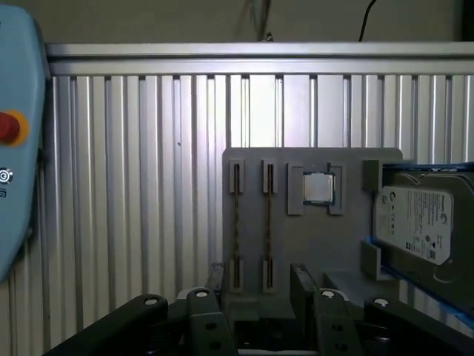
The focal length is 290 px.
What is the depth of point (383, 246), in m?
0.308
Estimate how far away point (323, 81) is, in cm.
33.6
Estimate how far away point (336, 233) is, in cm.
33.5
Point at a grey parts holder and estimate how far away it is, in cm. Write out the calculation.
Position in the image: (320, 236)
Endpoints: (223, 232), (370, 232)
Span in the image = 370 - 223 = 147 px
Real span: about 16.9 cm
Depth = focal length * real span / span in the image = 290 * 16.9 / 147 = 33.3 cm
